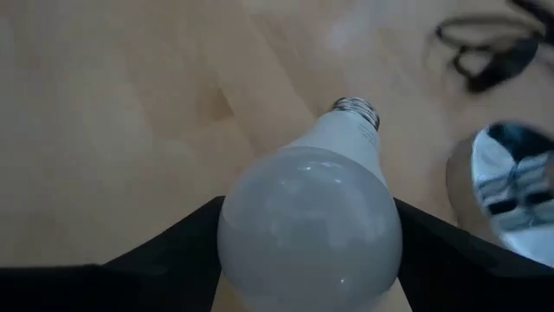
I need to know which of the point at (72,182) and the white lightbulb at (307,229) is farther from the camera. -> point at (72,182)
I want to know how far the point at (463,191) is from the camera. (in cm) -> 16.1
From where this photo was taken, how far away is the point at (50,77), in cm? -> 13.6
Give me the depth of the point at (426,136). (in cm) -> 18.2
In terms of distance from the camera, by what margin does the point at (144,17) exceed the point at (157,146), in cm? -> 2.6
How far is the point at (503,154) from me, looking through this camera, in cm? -> 16.4
